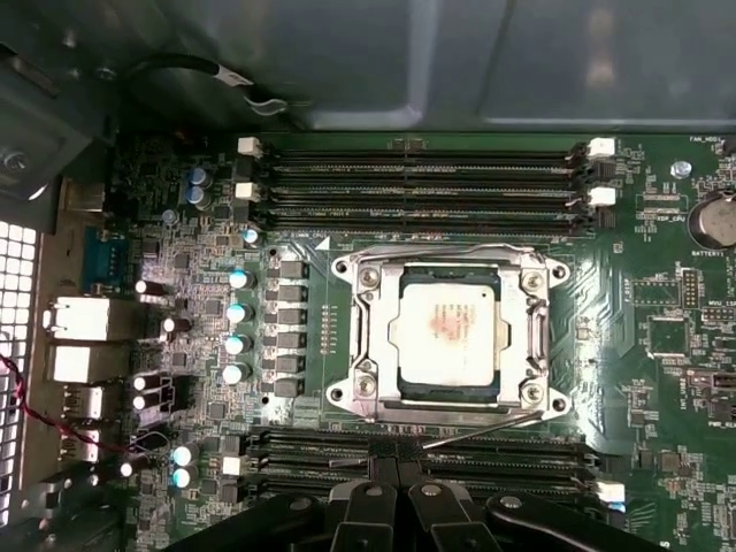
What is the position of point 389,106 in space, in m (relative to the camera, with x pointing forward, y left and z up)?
(0.196, -0.009, 0.076)

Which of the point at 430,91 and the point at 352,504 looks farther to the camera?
the point at 430,91

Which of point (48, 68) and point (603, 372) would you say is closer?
point (48, 68)

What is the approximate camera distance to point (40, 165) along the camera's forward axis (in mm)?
156

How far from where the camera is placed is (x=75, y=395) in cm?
19.2

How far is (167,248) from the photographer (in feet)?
0.69

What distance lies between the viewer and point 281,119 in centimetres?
20.4

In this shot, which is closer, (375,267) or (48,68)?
(48,68)

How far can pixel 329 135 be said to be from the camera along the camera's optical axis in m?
0.21

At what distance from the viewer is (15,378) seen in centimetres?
16.5

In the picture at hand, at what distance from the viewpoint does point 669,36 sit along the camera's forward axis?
0.14 m

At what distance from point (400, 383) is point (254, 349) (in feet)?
0.22

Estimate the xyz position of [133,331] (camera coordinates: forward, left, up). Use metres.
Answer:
(0.199, 0.103, -0.022)

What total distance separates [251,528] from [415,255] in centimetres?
13.2

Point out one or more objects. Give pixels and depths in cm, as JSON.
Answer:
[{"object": "motherboard", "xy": [656, 289], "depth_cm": 19.2}]

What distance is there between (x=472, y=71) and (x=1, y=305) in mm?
189

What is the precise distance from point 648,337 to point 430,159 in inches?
4.72

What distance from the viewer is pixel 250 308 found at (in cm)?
20.4
